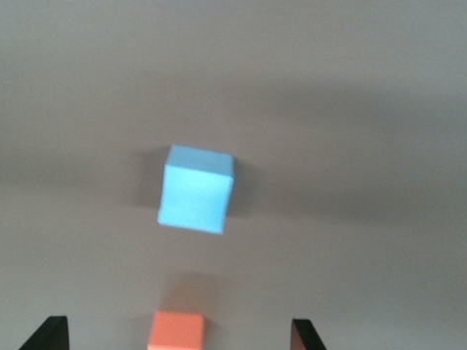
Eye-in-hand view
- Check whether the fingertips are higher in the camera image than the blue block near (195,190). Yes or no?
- No
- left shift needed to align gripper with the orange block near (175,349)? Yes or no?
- Yes
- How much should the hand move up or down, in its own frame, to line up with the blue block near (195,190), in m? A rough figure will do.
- 0.04 m up
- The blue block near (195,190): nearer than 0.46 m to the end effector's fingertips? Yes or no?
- Yes
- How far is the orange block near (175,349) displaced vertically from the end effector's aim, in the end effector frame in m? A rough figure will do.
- 0.15 m down
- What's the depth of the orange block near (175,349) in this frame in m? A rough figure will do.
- Approximately 0.43 m
